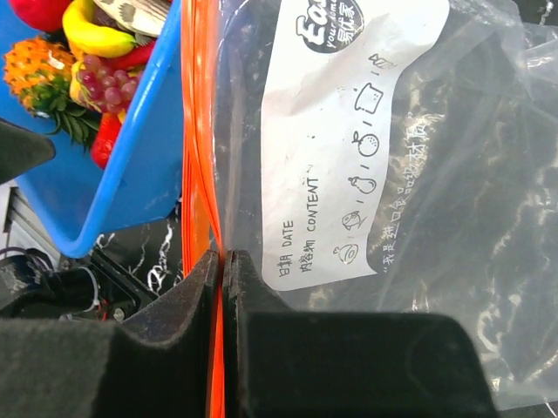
> Please verify whether the lens is less than 0.15 metres from the spot at [105, 228]. Yes or no?
No
> If I drew a straight line from the spot at [295, 57] to the spot at [274, 276], how long would it be in meters? A rough figure will do. Reply in plain English.
Somewhere around 0.10 metres.
> Checking: how far is the spot at [7, 133] from my camera right now in meters? A rough figure will do. Reply in plain English.
0.25 metres, roughly.
